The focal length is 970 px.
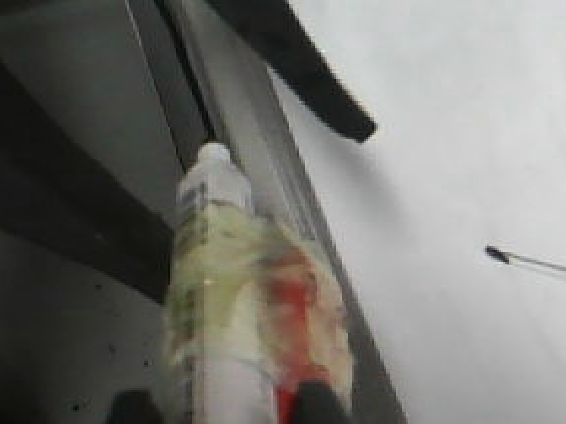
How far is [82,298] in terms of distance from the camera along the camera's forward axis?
3.894 feet

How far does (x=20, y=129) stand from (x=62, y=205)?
0.015 m

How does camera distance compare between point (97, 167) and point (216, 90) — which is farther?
point (216, 90)

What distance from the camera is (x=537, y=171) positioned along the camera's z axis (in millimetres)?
226

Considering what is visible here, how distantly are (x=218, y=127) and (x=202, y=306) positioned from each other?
0.167 metres

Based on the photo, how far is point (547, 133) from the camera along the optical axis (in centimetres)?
22.5

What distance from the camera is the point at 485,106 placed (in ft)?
0.769

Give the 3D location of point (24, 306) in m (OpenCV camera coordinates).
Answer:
(-0.321, 0.117, 1.188)

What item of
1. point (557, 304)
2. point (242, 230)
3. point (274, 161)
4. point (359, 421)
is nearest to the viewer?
point (242, 230)

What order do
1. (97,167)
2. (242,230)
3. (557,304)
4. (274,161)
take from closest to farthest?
(242,230) < (97,167) < (557,304) < (274,161)

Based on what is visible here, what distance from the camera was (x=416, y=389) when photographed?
0.242m

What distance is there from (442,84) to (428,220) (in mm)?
34

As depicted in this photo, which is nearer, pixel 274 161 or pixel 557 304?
pixel 557 304

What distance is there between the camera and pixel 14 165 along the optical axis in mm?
162

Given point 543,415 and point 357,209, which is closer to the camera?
point 543,415

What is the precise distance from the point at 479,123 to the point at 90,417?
0.969 metres

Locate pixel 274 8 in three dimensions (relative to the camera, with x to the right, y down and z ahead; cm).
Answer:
(-0.2, -3.4, 16.4)

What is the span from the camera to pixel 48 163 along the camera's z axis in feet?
0.547

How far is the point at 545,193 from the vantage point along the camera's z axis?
224mm

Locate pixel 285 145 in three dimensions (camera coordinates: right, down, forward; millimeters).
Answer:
(1, -19, 274)

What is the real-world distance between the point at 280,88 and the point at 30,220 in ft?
0.396

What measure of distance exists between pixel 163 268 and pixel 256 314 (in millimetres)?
54

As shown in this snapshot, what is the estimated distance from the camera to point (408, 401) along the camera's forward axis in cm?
24.3
